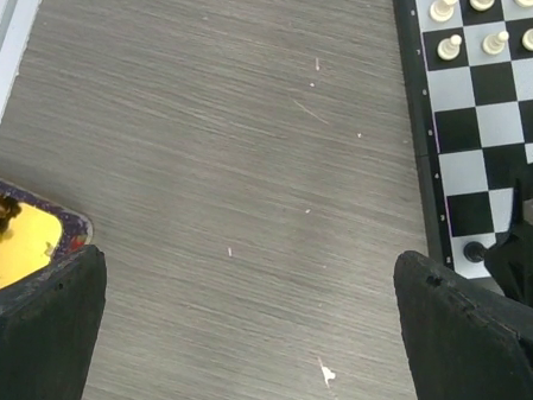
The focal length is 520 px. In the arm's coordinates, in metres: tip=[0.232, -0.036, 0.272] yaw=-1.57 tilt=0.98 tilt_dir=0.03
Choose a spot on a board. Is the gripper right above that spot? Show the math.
Board: pixel (496, 114)
Spot straight below the gripper: (269, 255)
Gap right in the picture ~ 0.173 m
Gap up in the picture ~ 0.106 m
Picture right, in the arm's axes = (cos(yaw), sin(yaw)) = (cos(-1.57), sin(-1.57)) = (0.001, -1.000)
Picture up, in the arm's axes = (-sin(yaw), cos(yaw)) = (1.000, 0.001)
Move = gap right * picture right + gap up * picture up = 0.173 * (0.001, -1.000) + 0.106 * (1.000, 0.001) = (0.106, -0.173) m
Goal = tip + move = (0.232, -0.036) + (0.106, -0.173) = (0.338, -0.209) m
Distance to move = sqrt(0.106**2 + (-0.173)**2) = 0.203 m
Lined up (within 0.02 m)? 0.203 >= 0.02, so no
